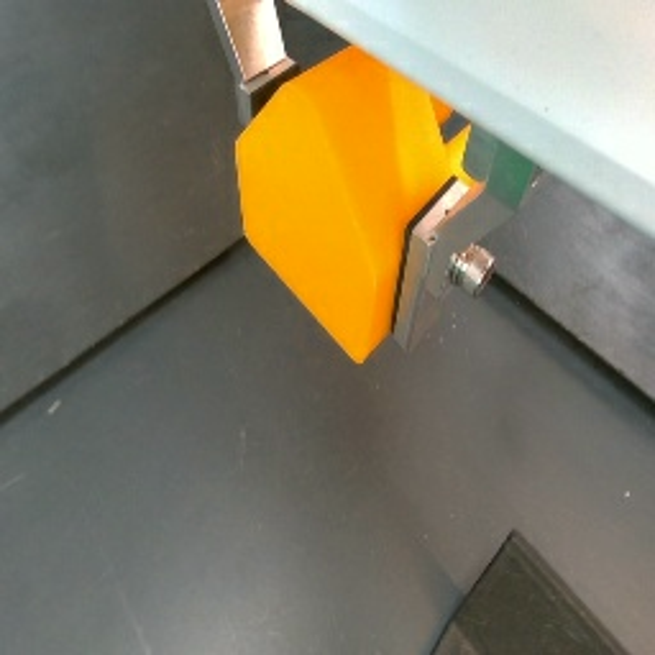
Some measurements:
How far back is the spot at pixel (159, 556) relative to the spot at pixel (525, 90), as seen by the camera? 123 millimeters
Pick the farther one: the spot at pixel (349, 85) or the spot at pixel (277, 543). the spot at pixel (277, 543)
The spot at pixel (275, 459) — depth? 209 millimeters
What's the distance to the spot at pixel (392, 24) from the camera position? 75 millimeters
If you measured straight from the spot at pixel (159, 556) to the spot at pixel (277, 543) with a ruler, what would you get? 55 millimeters
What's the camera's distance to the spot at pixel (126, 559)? 184 millimeters
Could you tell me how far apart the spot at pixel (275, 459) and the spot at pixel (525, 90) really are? 176 millimeters
